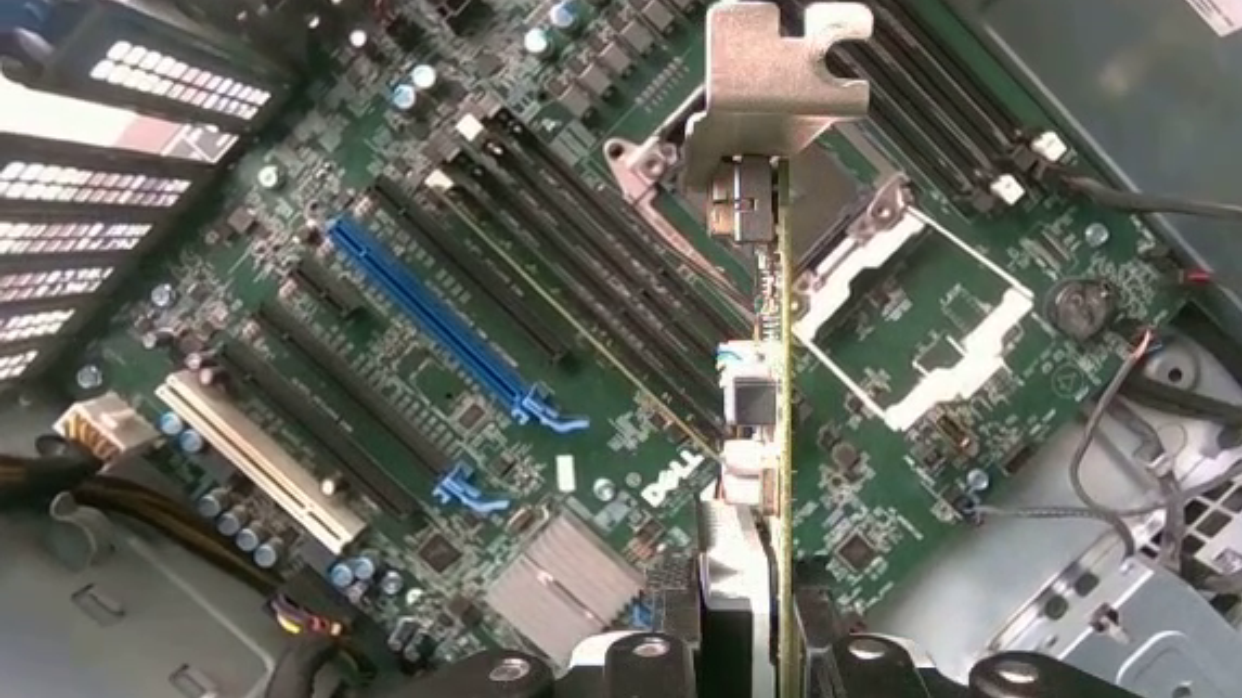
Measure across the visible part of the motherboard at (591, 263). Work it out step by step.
Real size ≈ 28.7 cm
Edge pixels: (348, 22), (907, 576)
Apparent size = sqrt((907 - 348)^2 + (576 - 22)^2) = 787 px
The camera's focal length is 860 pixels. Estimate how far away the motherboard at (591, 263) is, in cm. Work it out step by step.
Depth = focal length * real size / apparent size = 860 * 28.7 / 787 = 31.4 cm
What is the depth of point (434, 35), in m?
0.299
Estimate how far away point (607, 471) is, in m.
0.318
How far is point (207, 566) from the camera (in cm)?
30.7
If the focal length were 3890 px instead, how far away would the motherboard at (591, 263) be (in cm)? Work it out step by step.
Depth = focal length * real size / apparent size = 3890 * 28.7 / 787 = 141.9 cm
